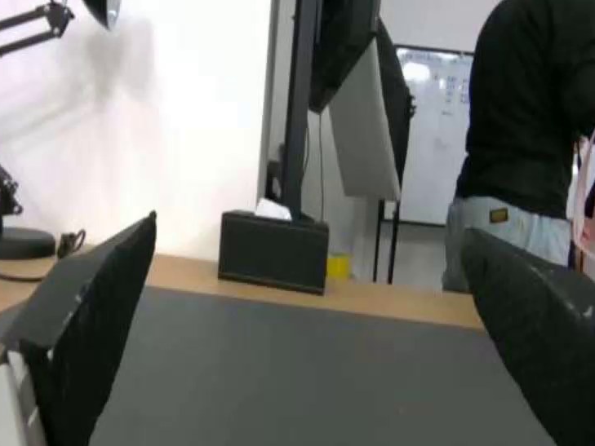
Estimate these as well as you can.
Query: How much more distant than the spot at (455, 373) is the spot at (526, 94), in centimetres?
Result: 76.4
Query: Quick one: how much further out is the spot at (306, 381) than the spot at (193, 403), in centimetres?
Result: 6.5
Query: How far does the spot at (400, 152) lie from the point of view of this shot, in centimetres?
Result: 204.7
Query: Where along the depth axis is the spot at (188, 12), counting from the camera, in centimetres?
Result: 85.1
Query: What is the depth value of the spot at (123, 86), in centimetres?
Result: 84.5
Query: What's the length of the vector from the spot at (193, 403) to the spot at (400, 152), in centimetres?
Result: 186.6
Query: The spot at (455, 373) from the spot at (306, 381), distance, in centimetres?
Result: 18.2
